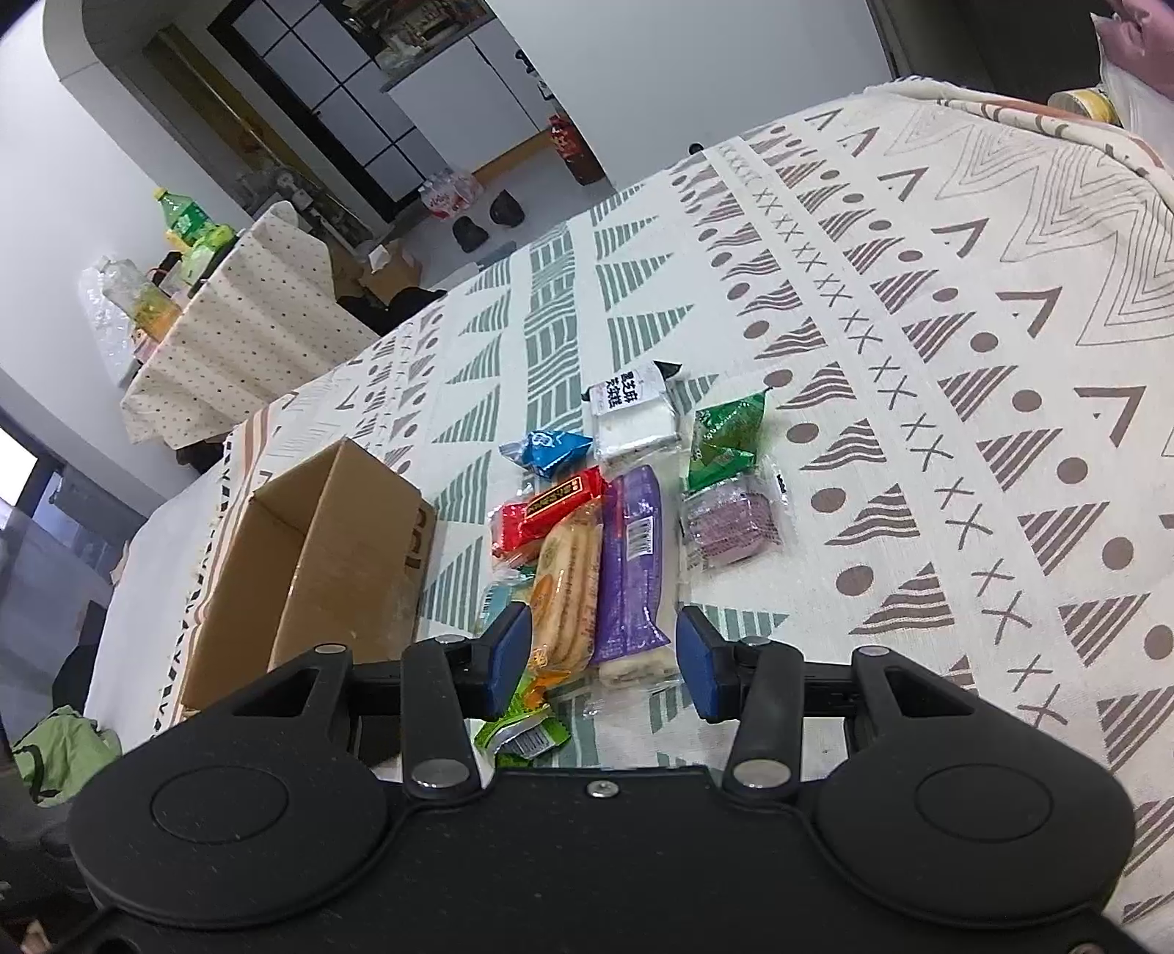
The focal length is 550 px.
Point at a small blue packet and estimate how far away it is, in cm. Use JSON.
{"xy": [544, 452], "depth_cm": 34.3}
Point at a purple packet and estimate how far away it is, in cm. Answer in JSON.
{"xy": [633, 518], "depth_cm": 27.6}
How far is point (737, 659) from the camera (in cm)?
9.6
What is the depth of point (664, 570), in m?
0.26
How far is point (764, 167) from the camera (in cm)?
43.1
